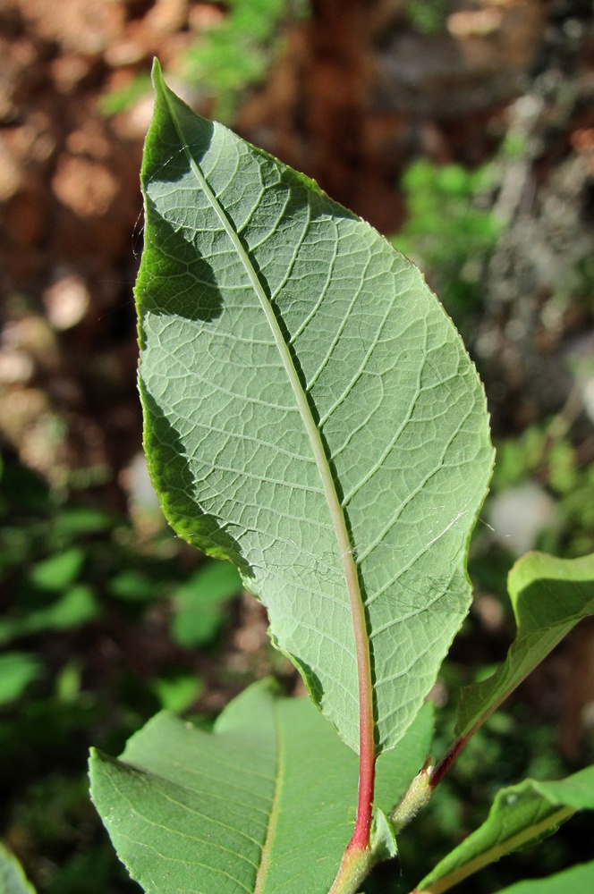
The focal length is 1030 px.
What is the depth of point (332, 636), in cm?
11.4
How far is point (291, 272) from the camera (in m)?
0.11
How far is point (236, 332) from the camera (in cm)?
11.0
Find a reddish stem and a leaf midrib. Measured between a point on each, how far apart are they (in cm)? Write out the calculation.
Reddish stem: at (364, 801), depth ~ 10.8 cm
Leaf midrib: at (315, 449), depth ~ 11.0 cm
Difference across the image ~ 3.7 cm
Depth difference = 11.0 - 10.8 = 0.2 cm
Total distance = sqrt(difference across the image**2 + depth difference**2) = sqrt(3.7**2 + 0.2**2) = 3.7 cm
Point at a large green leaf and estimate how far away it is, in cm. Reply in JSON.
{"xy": [308, 414], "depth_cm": 11.0}
